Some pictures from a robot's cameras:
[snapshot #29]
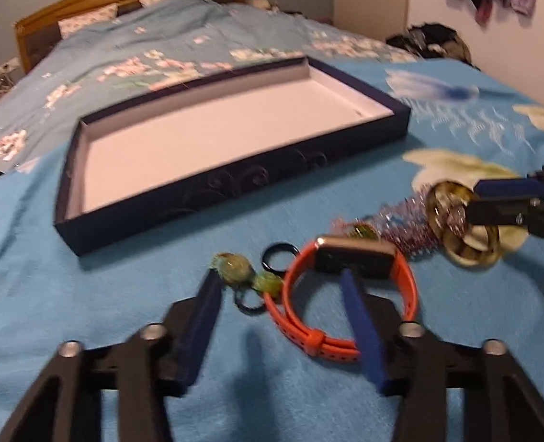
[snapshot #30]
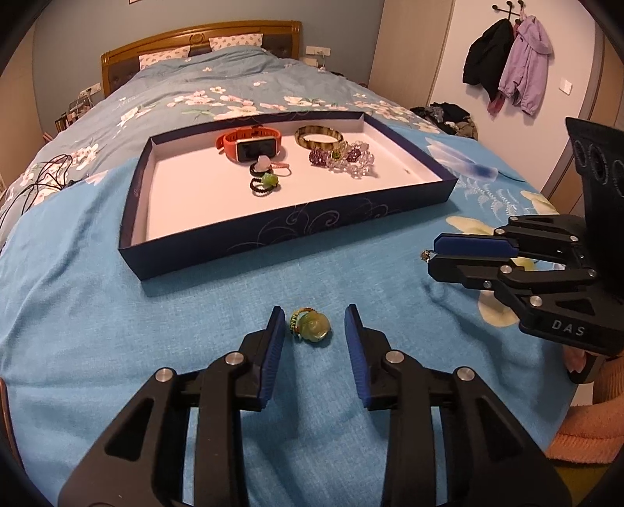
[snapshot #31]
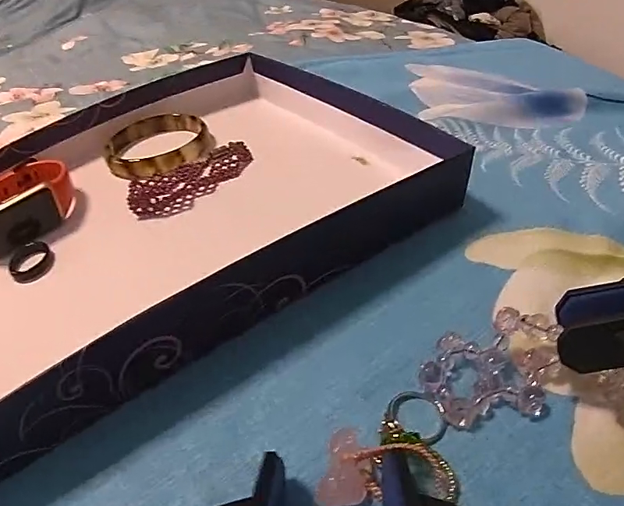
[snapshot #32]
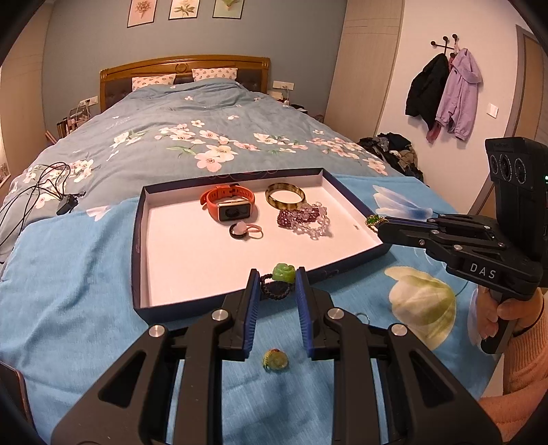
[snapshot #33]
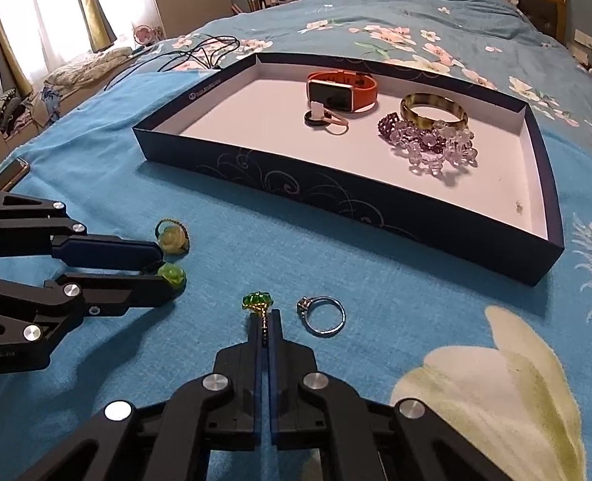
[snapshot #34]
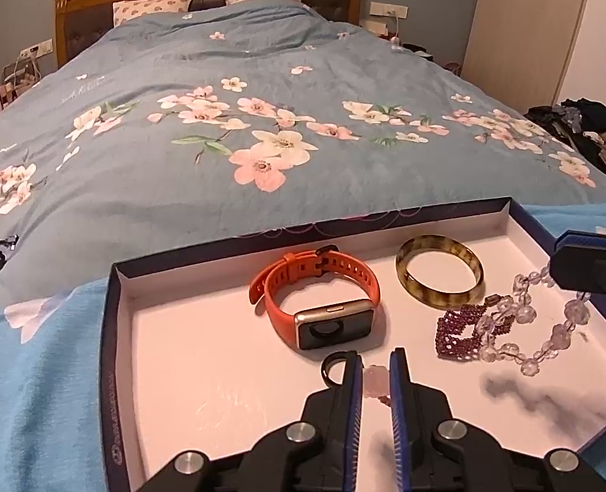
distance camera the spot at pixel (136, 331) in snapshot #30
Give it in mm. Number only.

109

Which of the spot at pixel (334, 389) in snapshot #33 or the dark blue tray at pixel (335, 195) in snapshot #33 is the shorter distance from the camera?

spot at pixel (334, 389) in snapshot #33

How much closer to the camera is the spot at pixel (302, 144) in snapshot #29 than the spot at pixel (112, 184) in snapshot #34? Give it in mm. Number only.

197

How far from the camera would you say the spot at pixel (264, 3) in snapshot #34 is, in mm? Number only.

1513

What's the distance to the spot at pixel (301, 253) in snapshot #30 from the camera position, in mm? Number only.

165

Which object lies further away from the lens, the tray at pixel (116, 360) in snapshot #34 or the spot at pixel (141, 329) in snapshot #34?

spot at pixel (141, 329) in snapshot #34

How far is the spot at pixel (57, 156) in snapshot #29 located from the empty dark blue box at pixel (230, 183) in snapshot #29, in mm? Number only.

233

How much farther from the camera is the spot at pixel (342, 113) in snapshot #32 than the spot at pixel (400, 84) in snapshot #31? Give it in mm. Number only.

1842

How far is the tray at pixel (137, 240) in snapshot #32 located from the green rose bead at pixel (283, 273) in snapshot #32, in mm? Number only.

162

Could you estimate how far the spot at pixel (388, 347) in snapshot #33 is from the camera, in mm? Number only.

122

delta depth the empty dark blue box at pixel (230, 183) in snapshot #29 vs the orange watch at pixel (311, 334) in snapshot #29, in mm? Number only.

76

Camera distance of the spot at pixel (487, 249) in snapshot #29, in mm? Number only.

160

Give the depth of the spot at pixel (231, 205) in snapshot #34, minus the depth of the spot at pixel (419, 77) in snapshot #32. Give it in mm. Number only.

-681

